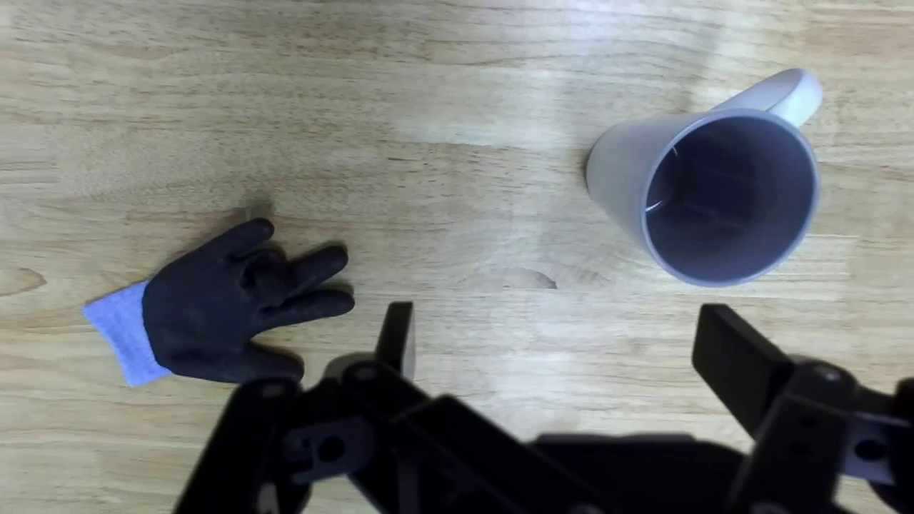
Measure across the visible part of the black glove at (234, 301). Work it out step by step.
Real size: about 14.7 cm
Edges: (143, 306), (350, 295)
Size in the image = sqrt((350 - 143)^2 + (306 - 295)^2) = 207 px
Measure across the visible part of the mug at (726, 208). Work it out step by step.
Real size: about 8.6 cm
Edges: (696, 113), (750, 280)
Size in the image = sqrt((750 - 696)^2 + (280 - 113)^2) = 176 px
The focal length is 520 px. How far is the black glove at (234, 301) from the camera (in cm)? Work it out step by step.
Distance from the camera = focal length * real size / size in the image = 520 * 14.7 / 207 = 36.9 cm
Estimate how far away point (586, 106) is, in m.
0.353
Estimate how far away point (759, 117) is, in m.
0.232
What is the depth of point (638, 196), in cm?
24.7
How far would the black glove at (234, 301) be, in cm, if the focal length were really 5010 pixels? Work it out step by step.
Distance from the camera = focal length * real size / size in the image = 5010 * 14.7 / 207 = 355.8 cm
